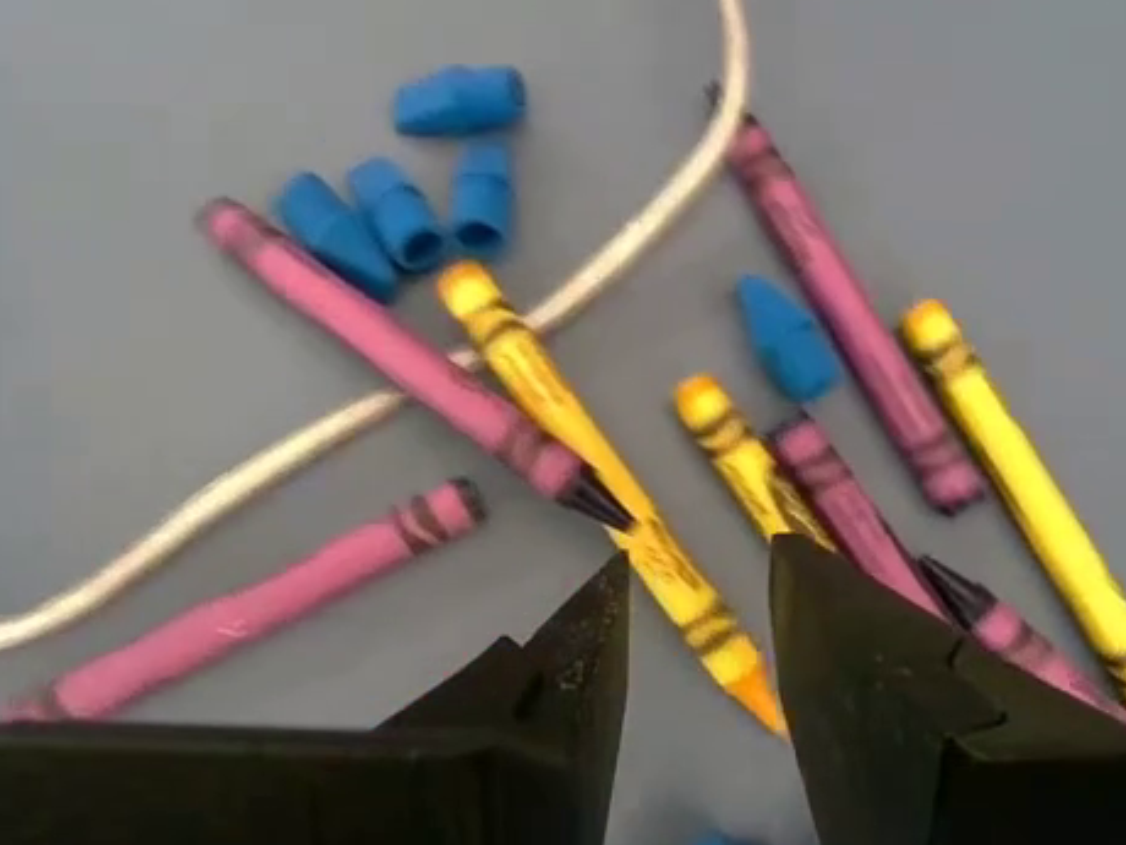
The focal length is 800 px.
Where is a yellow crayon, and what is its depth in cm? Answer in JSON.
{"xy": [498, 331], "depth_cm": 12.7}
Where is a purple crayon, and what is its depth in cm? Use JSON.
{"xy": [444, 388], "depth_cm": 12.5}
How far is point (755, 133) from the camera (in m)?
0.148
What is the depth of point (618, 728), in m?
0.086
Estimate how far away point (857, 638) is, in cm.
7.4
